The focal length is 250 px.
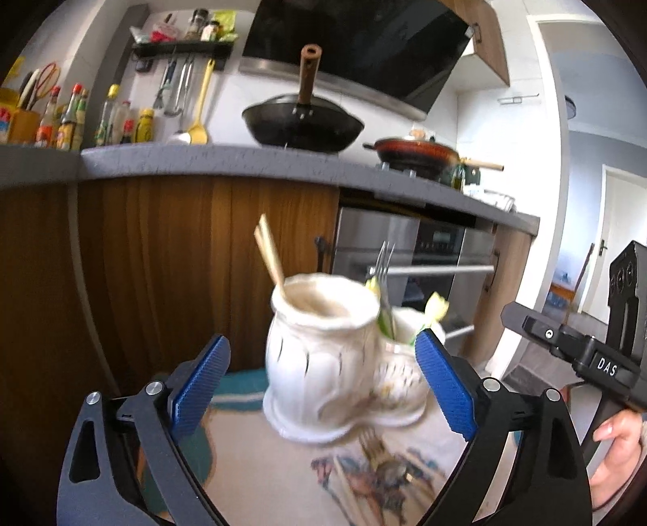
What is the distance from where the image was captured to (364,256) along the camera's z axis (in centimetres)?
48.4

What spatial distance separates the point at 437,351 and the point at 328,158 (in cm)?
34.2

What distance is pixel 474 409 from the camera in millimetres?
61

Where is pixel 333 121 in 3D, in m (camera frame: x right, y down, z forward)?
(0.025, -0.363, 0.547)

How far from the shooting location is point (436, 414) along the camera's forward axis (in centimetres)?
24.6

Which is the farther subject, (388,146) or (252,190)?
(388,146)

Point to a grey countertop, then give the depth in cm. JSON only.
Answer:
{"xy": [210, 162], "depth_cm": 29.6}

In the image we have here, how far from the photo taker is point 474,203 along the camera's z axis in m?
0.54

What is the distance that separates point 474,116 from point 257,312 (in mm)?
1490

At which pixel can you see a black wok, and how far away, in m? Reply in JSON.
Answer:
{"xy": [303, 121], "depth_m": 0.518}

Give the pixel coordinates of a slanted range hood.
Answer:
(356, 45)

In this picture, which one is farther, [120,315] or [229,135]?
[229,135]

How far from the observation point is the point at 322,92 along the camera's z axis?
0.84m

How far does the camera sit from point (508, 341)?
958mm

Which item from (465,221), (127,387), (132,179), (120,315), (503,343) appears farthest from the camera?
(503,343)

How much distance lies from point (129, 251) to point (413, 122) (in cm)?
128.0

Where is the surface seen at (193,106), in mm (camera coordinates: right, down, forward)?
(-460, -571, 658)

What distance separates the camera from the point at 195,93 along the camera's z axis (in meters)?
0.64

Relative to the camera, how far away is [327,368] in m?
0.17

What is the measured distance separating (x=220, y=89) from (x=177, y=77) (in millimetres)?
182
